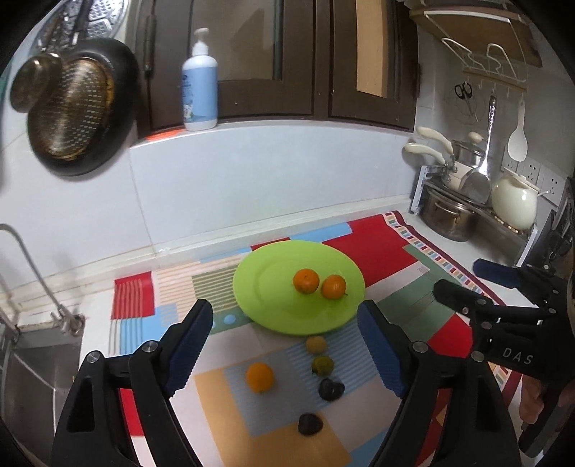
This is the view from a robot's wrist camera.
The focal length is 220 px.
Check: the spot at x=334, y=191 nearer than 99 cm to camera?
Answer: yep
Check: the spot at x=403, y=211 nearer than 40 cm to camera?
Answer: nope
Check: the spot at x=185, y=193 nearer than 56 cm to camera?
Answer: yep
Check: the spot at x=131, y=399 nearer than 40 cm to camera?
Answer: yep
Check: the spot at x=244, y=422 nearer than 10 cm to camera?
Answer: nope
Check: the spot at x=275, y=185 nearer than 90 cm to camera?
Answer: yep
